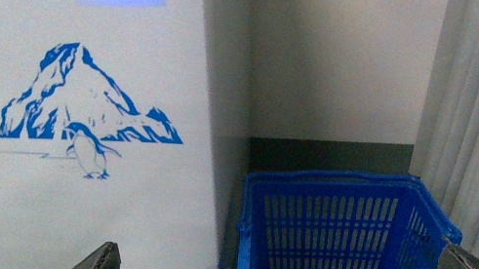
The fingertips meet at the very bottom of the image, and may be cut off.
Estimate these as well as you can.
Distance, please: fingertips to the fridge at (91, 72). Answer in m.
Around 0.424 m.

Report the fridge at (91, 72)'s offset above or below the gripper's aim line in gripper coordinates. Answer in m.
0.058 m down.

